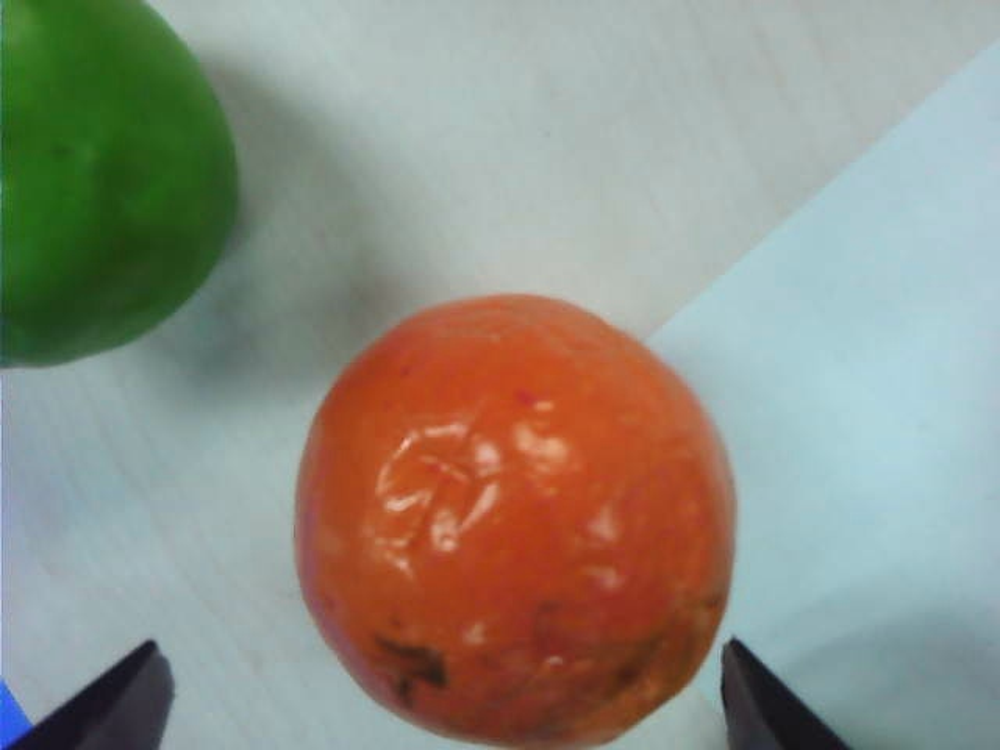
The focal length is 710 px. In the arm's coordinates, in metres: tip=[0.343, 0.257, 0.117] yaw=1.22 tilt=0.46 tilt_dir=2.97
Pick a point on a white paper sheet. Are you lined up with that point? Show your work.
White paper sheet: pixel (841, 355)
Where the gripper would land: (455, 617)
Offset right in the picture ≈ 0.076 m
Offset up in the picture ≈ 0.036 m
Picture right, in the arm's axes = (cos(yaw), sin(yaw)) = (cos(1.22), sin(1.22)) = (0.344, 0.939)
Picture up, in the arm's axes = (-sin(yaw), cos(yaw)) = (-0.939, 0.344)
Move = offset right × picture right + offset up × picture up = 0.076 × (0.344, 0.939) + 0.036 × (-0.939, 0.344) = (-0.008, 0.084) m
Goal = tip + move = (0.343, 0.257) + (-0.008, 0.084) = (0.335, 0.341) m
Length of the move = √((-0.008)² + 0.084²) = 0.084 m
Lined up (within 0.02 m)? 0.084 ≥ 0.02, so no
